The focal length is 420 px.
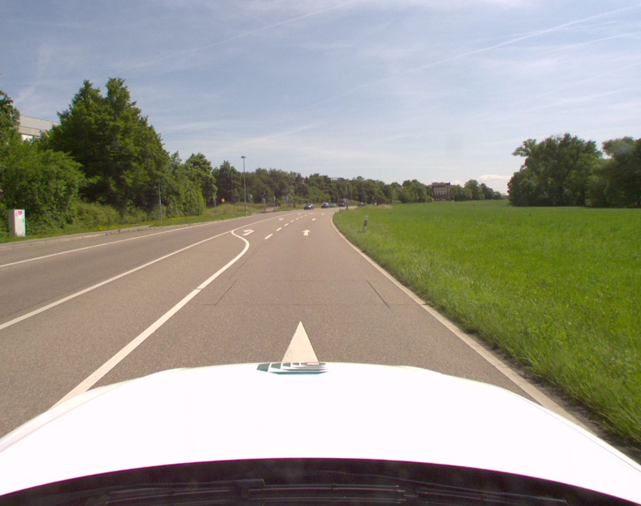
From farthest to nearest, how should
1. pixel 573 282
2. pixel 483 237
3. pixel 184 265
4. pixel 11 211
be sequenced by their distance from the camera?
pixel 11 211 → pixel 483 237 → pixel 184 265 → pixel 573 282

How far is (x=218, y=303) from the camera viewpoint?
6747mm

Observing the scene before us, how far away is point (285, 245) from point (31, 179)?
50.3ft

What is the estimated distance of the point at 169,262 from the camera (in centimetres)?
1101

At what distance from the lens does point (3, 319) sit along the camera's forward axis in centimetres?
548

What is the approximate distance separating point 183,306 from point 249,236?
47.5 ft

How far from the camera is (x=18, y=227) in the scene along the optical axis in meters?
19.9

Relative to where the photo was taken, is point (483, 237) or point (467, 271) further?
point (483, 237)

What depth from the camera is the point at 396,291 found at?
7.70 m

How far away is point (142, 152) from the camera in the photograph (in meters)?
36.9

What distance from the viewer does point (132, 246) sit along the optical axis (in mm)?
15444

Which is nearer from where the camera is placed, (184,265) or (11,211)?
(184,265)

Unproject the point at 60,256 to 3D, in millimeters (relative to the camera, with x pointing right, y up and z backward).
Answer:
(-8095, -128, -12462)

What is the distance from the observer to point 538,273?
9.13 meters

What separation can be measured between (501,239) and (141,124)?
3433 centimetres

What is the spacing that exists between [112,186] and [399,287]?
101 ft

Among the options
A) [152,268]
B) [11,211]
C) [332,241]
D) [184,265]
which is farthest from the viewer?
[11,211]

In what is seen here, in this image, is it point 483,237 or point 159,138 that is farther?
point 159,138

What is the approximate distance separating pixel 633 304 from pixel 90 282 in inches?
359

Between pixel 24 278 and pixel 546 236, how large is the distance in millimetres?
16359

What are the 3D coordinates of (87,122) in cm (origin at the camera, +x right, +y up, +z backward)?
(-1825, 994, -3037)

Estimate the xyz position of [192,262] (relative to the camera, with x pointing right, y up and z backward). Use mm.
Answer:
(-3493, -226, -11187)

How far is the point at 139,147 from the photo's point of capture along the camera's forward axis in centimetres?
3387
